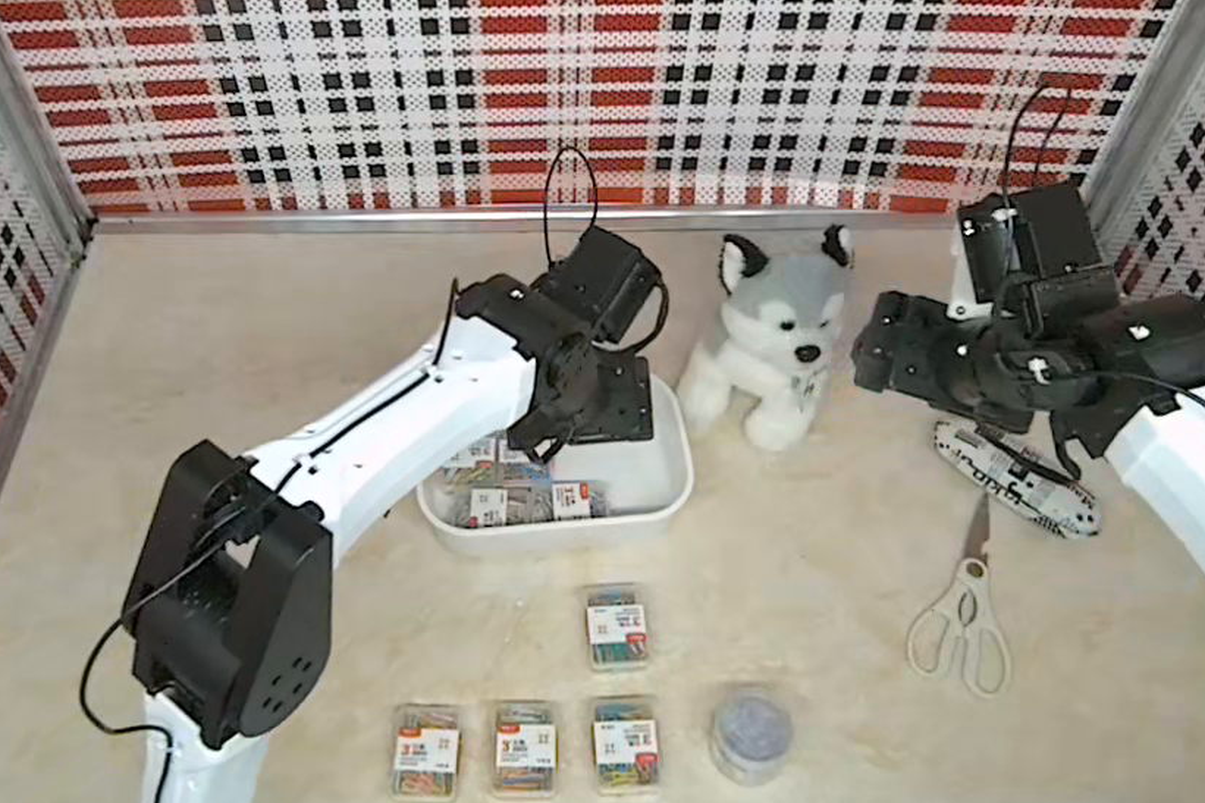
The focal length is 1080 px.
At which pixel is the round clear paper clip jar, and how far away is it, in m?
(749, 734), 0.842 m
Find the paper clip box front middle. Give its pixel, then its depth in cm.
(430, 734), 84.7 cm
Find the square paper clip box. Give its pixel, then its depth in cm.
(625, 736), 84.4 cm
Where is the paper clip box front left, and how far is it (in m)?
(526, 733), 0.846 m
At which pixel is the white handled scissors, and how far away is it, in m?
(967, 621), 0.923 m
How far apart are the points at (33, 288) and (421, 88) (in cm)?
49.5
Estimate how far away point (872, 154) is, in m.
1.241
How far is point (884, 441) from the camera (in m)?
1.043
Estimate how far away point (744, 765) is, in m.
0.822
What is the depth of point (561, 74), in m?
1.158
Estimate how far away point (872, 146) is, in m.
1.237
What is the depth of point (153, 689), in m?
0.562
